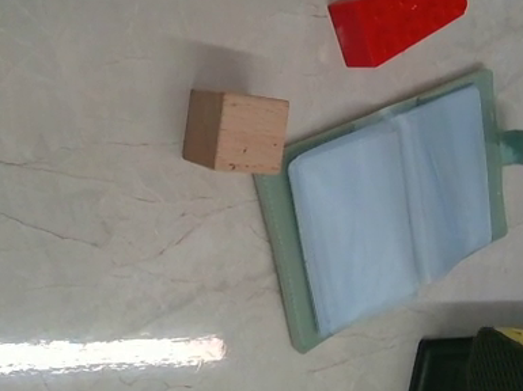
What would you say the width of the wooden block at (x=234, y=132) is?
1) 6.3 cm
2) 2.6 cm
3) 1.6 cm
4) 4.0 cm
4) 4.0 cm
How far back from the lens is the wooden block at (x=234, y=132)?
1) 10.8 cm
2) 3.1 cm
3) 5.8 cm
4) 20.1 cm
4) 20.1 cm
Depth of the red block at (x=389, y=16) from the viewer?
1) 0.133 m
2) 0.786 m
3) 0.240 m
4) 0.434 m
3) 0.240 m
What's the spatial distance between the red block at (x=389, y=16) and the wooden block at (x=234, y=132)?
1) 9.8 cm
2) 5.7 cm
1) 9.8 cm
